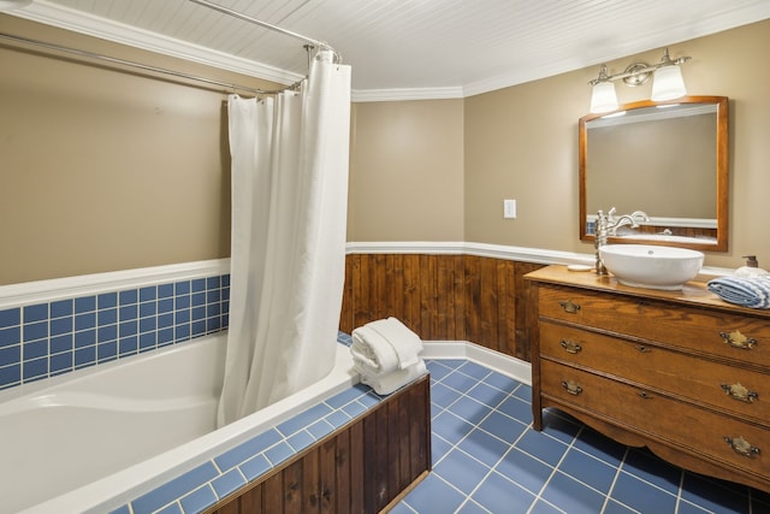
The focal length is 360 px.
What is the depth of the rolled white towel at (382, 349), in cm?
148.7
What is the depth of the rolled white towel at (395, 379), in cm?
148.6
